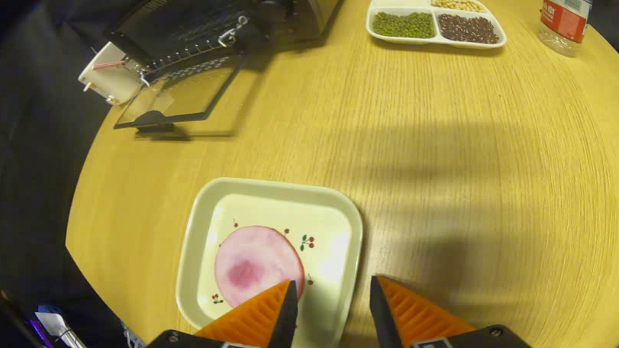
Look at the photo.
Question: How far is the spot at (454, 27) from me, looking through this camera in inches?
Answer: 7.1 inches

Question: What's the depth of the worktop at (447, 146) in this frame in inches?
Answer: 6.1 inches

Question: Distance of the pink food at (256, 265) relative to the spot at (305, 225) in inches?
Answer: 2.0 inches

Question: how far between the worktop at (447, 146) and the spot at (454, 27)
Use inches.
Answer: 6.6 inches

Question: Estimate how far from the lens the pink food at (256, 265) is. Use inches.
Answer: 6.4 inches

